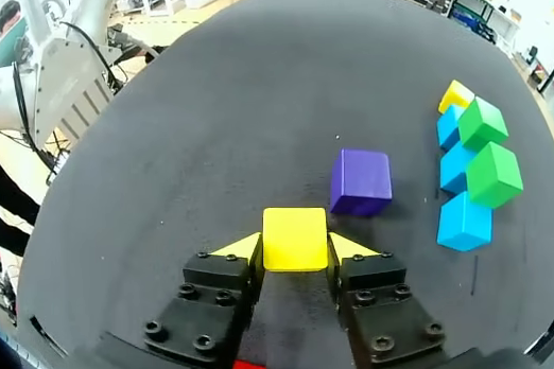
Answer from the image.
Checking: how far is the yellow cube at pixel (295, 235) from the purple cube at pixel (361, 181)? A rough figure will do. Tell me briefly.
Roughly 45 mm in a straight line.
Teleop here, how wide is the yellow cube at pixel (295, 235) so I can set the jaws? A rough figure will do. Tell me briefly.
Just about 30 mm.
